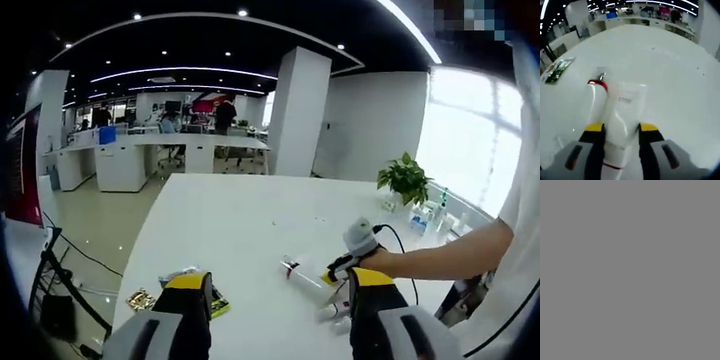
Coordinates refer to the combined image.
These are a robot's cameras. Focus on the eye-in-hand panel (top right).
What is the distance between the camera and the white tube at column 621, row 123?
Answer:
~125 millimeters
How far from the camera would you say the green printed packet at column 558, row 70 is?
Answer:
~220 millimeters
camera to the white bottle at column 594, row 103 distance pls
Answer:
~109 millimeters
